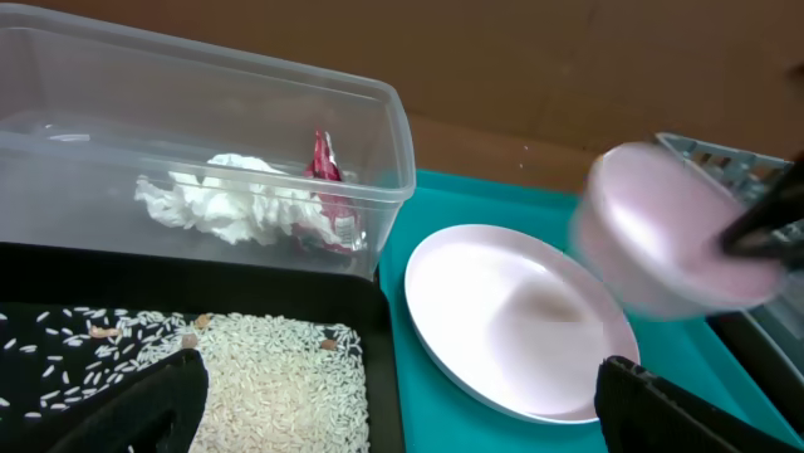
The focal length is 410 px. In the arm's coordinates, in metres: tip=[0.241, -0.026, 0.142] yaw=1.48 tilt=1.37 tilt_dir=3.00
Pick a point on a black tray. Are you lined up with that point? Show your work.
Black tray: at (63, 277)
Spot straight below the gripper: below the picture
Offset right in the picture ≈ -0.170 m
Offset up in the picture ≈ 0.111 m
Picture right, in the arm's axes = (cos(yaw), sin(yaw)) = (cos(1.48), sin(1.48)) = (0.091, 0.996)
Picture up, in the arm's axes = (-sin(yaw), cos(yaw)) = (-0.996, 0.091)
Move = offset right · picture right + offset up · picture up = -0.170 · (0.091, 0.996) + 0.111 · (-0.996, 0.091) = (-0.126, -0.159) m
Goal = tip + move = (0.241, -0.026) + (-0.126, -0.159) = (0.115, -0.185) m
Length of the move = √((-0.126)² + (-0.159)²) = 0.203 m
Lined up (within 0.02 m)? 0.203 ≥ 0.02, so no
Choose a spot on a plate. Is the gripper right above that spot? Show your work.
Plate: at (520, 322)
Spot straight below the gripper: below the picture
Offset right in the picture ≈ 0.133 m
Offset up in the picture ≈ 0.153 m
Picture right, in the arm's axes = (cos(yaw), sin(yaw)) = (cos(1.48), sin(1.48)) = (0.091, 0.996)
Picture up, in the arm's axes = (-sin(yaw), cos(yaw)) = (-0.996, 0.091)
Move = offset right · picture right + offset up · picture up = 0.133 · (0.091, 0.996) + 0.153 · (-0.996, 0.091) = (-0.140, 0.146) m
Goal = tip + move = (0.241, -0.026) + (-0.140, 0.146) = (0.101, 0.120) m
Length of the move = √((-0.140)² + 0.146²) = 0.202 m
Lined up (within 0.02 m)? 0.202 ≥ 0.02, so no
